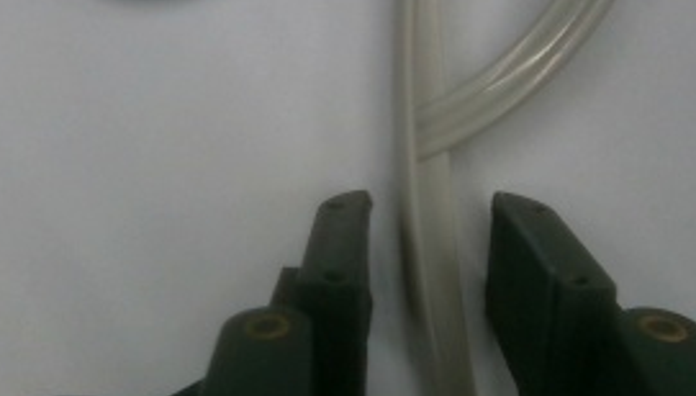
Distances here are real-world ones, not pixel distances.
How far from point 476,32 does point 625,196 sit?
44 mm

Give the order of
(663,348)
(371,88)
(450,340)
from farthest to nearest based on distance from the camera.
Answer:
(371,88) → (450,340) → (663,348)

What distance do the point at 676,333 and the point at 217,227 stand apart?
0.269ft

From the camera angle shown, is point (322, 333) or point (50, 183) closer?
point (322, 333)

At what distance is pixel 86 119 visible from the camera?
11.8 centimetres

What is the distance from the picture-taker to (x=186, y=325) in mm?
111

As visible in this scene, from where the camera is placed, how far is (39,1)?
12.2 centimetres

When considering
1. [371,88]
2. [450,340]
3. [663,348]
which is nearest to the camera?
[663,348]

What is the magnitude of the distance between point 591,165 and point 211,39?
81 millimetres

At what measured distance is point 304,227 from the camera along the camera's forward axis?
11.1 cm

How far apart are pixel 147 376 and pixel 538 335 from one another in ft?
0.251

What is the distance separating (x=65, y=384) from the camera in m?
0.112

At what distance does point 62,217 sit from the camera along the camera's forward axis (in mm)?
116

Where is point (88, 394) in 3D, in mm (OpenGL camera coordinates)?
(-51, -39, -111)

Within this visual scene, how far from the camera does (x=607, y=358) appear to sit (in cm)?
6.7

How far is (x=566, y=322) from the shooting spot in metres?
0.069

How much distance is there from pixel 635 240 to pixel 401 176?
1.85 inches

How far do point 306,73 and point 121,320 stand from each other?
0.062 m

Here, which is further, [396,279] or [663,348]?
[396,279]

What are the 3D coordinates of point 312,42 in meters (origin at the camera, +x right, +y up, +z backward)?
(-0.007, 0.032, -0.115)

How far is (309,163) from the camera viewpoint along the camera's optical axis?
0.113 metres

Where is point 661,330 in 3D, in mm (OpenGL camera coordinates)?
(38, -16, -66)

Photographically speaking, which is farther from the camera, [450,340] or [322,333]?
[450,340]
